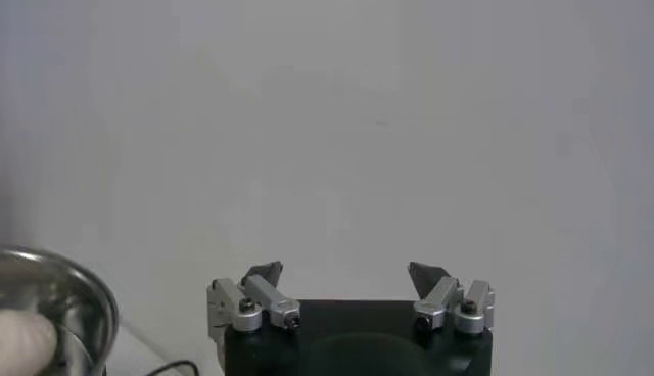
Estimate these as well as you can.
What's the 3D distance the spot at pixel <411, 103> to the spot at pixel <4, 140>?
[a] 97cm
[b] 191cm
-> a
Work out how far the spot at pixel <568, 150> is from the camera's viewpoint.
[a] 58cm
[b] 31cm
-> b
Camera-to-spot at pixel <4, 140> range?
[a] 79cm
[b] 44cm
-> a
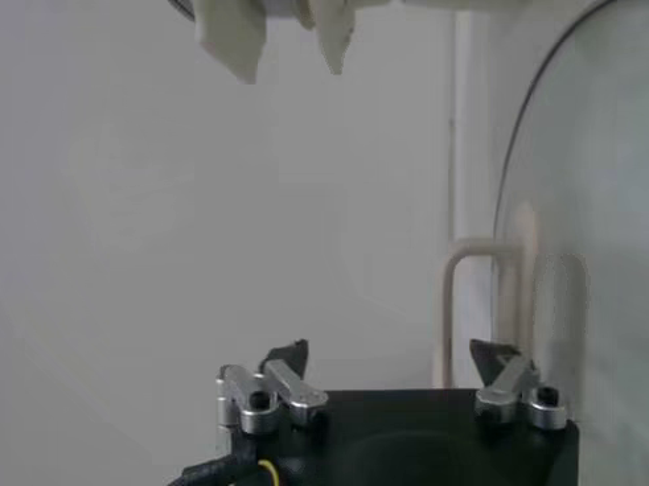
What's the 3D distance the spot at pixel <54, 41> to the spot at pixel <64, 456>?
[a] 28cm
[b] 61cm
[c] 287cm
[d] 132cm
-> b
Work out how far the spot at pixel <418, 184> is from the camera's viewpoint.
[a] 57cm
[b] 167cm
[c] 82cm
[d] 117cm
-> a
Camera-to-spot at pixel <439, 20> range?
[a] 54cm
[b] 24cm
[c] 36cm
-> a
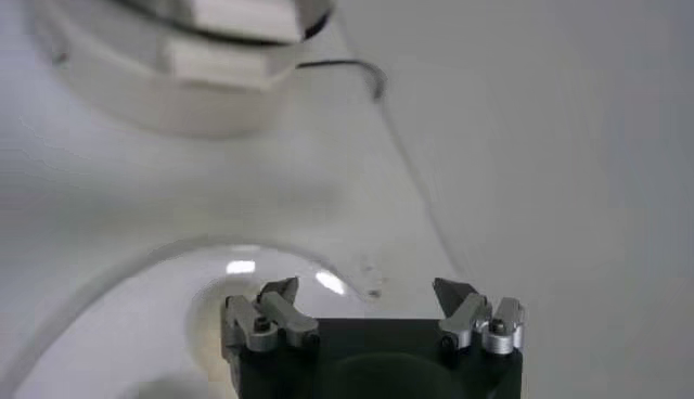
What's the 3D distance the spot at pixel <534, 188> to the spot at pixel <476, 282>?
[a] 8cm
[b] 14cm
-> b
Work out how far the spot at pixel <476, 282> is from the camera's viewpoint.
[a] 46cm
[b] 24cm
-> a
Camera-to-spot at pixel <181, 296> range?
[a] 86cm
[b] 31cm
[c] 145cm
[d] 51cm
-> b
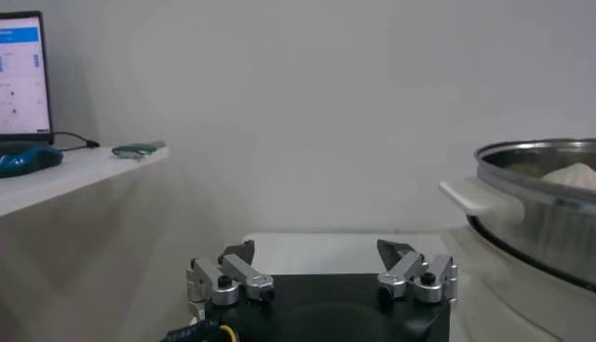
What's the 3D distance the spot at pixel <4, 186> to the spot at pixel <45, 136>?
[a] 35cm
[b] 85cm
[c] 55cm
[d] 23cm
-> a
Work out how far the spot at pixel <45, 136> is from the camera's viewpoint.
[a] 62cm
[b] 14cm
[c] 23cm
[d] 38cm
-> a
Camera-to-spot at pixel <96, 286> range?
[a] 45cm
[b] 79cm
-> b
